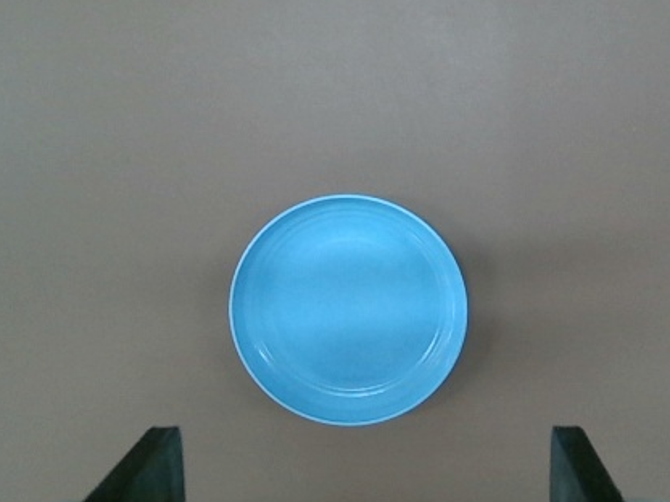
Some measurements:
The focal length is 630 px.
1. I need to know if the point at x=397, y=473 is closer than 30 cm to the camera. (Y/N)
N.
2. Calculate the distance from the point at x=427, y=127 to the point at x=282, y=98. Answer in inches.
Around 5 in.
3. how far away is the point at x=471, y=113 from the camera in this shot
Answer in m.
About 0.51 m from the camera.
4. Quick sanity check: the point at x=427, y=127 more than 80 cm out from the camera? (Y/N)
N.
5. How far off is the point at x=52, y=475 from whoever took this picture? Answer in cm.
About 61 cm from the camera.
